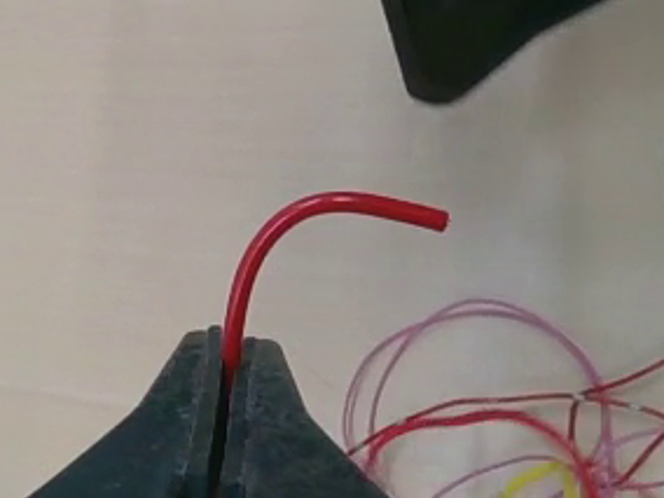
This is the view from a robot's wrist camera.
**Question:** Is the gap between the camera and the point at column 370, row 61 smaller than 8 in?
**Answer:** Nope

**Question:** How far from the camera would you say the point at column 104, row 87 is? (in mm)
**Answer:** 346 mm

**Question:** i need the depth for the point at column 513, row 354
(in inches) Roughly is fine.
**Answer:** 11 in

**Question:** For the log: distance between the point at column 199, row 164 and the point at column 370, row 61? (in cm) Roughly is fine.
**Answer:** 7 cm

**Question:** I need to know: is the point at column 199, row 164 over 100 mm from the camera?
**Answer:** Yep

